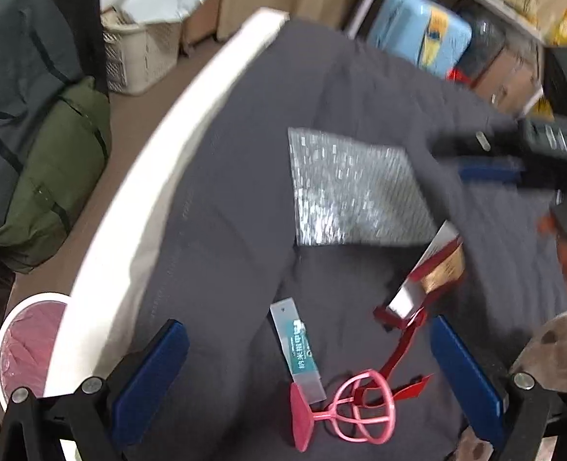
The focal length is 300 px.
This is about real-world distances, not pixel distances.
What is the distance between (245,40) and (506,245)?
525 mm

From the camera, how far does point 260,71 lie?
347 mm

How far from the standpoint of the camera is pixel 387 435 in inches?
6.04

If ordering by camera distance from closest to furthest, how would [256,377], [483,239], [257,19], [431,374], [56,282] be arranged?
[256,377], [431,374], [483,239], [257,19], [56,282]

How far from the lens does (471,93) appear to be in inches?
22.40

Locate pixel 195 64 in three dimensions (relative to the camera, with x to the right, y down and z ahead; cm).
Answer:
(-40.2, -73.1, 114.5)

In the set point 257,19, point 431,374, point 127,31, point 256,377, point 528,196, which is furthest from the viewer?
point 127,31

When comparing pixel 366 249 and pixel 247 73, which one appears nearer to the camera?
pixel 366 249

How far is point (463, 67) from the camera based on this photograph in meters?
1.012

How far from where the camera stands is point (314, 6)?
1.185 meters

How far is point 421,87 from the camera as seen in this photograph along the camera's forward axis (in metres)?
0.493

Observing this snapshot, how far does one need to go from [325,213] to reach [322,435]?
18.8cm

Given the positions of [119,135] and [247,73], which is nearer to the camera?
[247,73]

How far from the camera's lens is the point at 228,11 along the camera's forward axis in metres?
1.170

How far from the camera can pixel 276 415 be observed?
0.603 feet

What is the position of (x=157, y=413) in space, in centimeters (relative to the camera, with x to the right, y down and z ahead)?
(-8.6, 11.9, 15.9)

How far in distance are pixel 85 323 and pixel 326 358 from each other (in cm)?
19.5

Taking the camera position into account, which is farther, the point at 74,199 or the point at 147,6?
the point at 147,6

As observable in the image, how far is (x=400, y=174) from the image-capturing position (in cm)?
32.5

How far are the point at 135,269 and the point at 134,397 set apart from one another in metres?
0.169

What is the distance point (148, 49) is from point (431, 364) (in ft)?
3.843

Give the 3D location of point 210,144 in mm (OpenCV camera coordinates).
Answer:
(-69, -80, 265)

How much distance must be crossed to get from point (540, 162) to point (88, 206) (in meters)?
0.935
